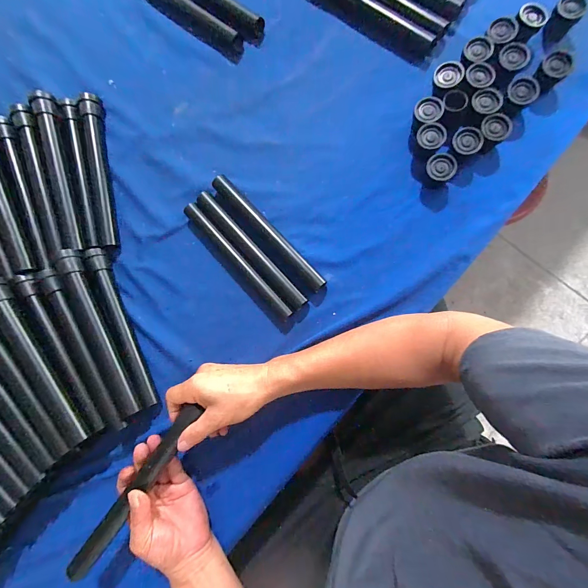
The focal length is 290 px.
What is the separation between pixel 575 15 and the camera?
34.9cm

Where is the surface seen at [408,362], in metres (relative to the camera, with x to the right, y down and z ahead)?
(0.127, 0.076, 0.323)

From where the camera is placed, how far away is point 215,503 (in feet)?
1.301

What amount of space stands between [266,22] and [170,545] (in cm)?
72.4

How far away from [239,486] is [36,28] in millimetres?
837

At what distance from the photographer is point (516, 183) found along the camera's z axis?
37.9 cm

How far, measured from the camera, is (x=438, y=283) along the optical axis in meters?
0.388

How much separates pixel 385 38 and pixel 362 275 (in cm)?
34.2

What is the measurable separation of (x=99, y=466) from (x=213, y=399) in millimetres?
250

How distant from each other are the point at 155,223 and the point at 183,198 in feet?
0.189

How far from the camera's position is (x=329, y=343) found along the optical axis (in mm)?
351

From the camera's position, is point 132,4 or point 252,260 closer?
point 252,260

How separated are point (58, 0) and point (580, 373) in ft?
2.907

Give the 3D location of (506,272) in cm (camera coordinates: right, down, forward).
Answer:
(75.2, -7.7, 103.1)

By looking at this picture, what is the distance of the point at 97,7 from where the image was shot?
501 millimetres

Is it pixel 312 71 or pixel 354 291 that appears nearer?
pixel 354 291

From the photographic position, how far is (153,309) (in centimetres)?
43.9

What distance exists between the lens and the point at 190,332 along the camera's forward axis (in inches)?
16.87

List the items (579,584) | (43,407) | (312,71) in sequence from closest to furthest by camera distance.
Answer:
(579,584), (43,407), (312,71)

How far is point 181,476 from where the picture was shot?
1.258 feet

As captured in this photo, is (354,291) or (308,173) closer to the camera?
(354,291)

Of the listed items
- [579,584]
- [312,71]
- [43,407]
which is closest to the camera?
[579,584]

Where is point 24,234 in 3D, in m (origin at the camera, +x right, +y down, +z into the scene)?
(-0.387, -0.085, 0.418)
